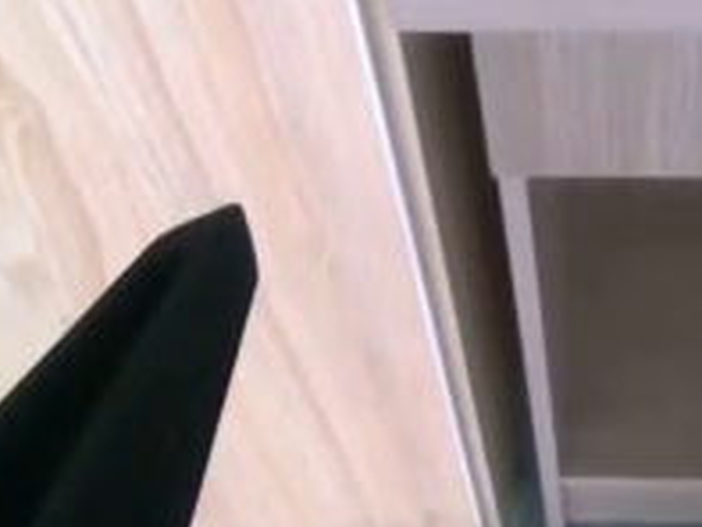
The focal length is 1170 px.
- true distance the surface at column 293, row 325 to the surface at column 639, row 80: 26.3 cm.
- the surface at column 639, row 80 range from camera: 53.5 cm.
- true distance the surface at column 311, row 101 to the surface at column 155, row 12: 7.6 cm.
- measured depth of the surface at column 375, row 503: 91.6 cm.
